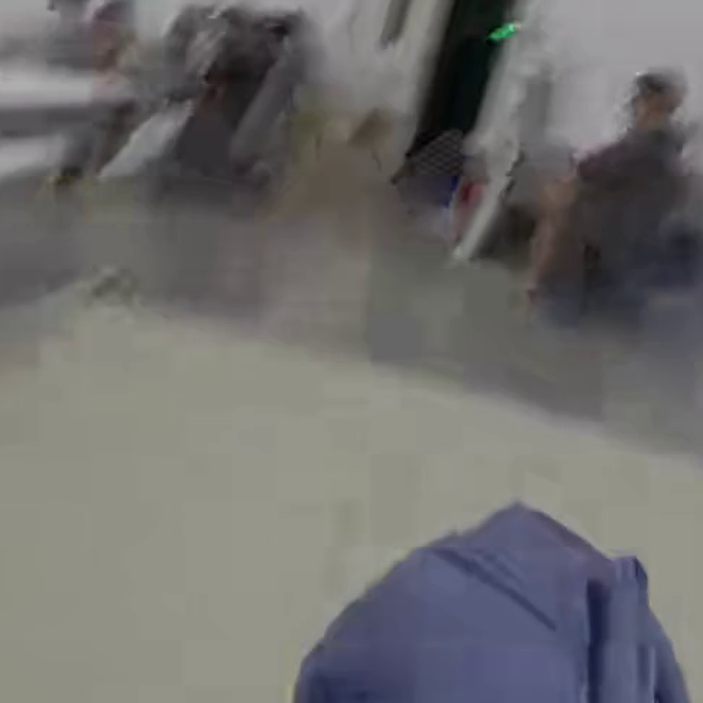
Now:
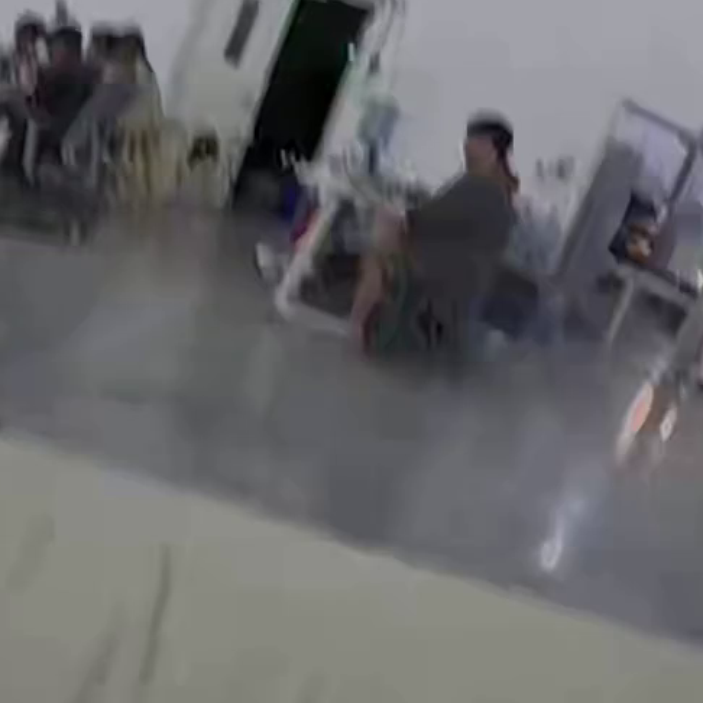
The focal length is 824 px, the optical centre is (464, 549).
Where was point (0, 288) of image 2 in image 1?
[186, 256]
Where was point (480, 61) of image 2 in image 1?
[632, 26]
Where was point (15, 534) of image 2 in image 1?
[268, 408]
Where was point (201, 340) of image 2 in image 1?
[388, 298]
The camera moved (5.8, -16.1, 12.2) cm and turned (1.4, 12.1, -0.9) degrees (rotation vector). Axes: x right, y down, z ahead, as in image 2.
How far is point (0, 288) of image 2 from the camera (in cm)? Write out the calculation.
Match in image 1: (186, 256)
Lens distortion: too large to triangulate
Estimated depth ≈ 308.6 cm
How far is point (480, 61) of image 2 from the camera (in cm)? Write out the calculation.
Match in image 1: (632, 26)
Lens distortion: too large to triangulate
Estimated depth ≈ 589.2 cm
